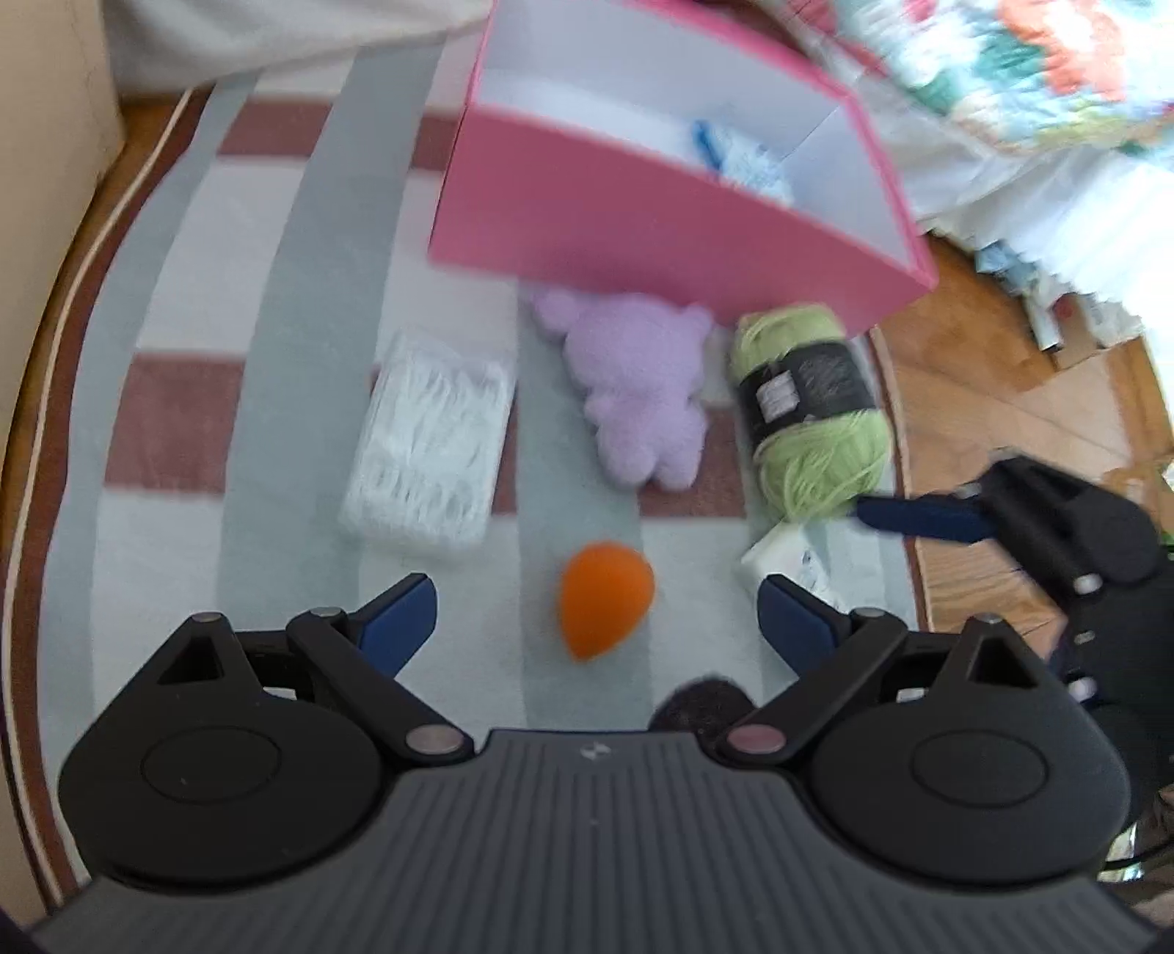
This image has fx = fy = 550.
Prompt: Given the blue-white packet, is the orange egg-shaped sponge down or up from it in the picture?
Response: down

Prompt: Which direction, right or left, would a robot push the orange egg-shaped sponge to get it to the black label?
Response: right

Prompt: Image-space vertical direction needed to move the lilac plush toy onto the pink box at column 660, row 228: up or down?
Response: up

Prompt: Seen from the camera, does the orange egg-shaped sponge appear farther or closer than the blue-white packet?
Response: closer

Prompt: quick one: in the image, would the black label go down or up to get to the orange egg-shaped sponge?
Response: down

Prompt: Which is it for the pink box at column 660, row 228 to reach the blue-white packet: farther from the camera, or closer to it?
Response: farther

